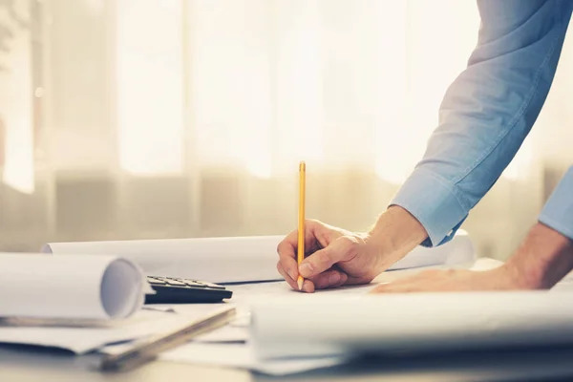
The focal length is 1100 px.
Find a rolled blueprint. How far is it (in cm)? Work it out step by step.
Pixel: (237, 254)
Edges: (42, 250), (474, 258)
Span in pixels = sqrt((474 - 42)^2 + (258 - 250)^2) = 432 px
Physical span: about 64.3 cm
Distance = focal length * physical span / span in pixels = 1100 * 64.3 / 432 = 163.7 cm
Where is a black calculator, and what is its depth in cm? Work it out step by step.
Pixel: (184, 291)
Edges: (146, 294), (232, 293)
Span in pixels = sqrt((232 - 146)^2 + (294 - 293)^2) = 86 px
Physical span: about 10.6 cm
Distance = focal length * physical span / span in pixels = 1100 * 10.6 / 86 = 135.6 cm
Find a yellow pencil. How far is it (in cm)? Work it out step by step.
Pixel: (301, 220)
Edges: (300, 289), (302, 161)
Span in pixels = sqrt((302 - 300)^2 + (289 - 161)^2) = 128 px
Physical span: about 18.5 cm
Distance = focal length * physical span / span in pixels = 1100 * 18.5 / 128 = 159.0 cm
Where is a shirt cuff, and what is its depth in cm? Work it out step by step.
Pixel: (433, 205)
Edges: (410, 176), (455, 233)
Span in pixels = sqrt((455 - 410)^2 + (233 - 176)^2) = 73 px
Physical span: about 11.2 cm
Distance = focal length * physical span / span in pixels = 1100 * 11.2 / 73 = 168.8 cm
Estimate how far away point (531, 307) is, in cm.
104.2
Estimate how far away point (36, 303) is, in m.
1.17
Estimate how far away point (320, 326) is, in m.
1.01
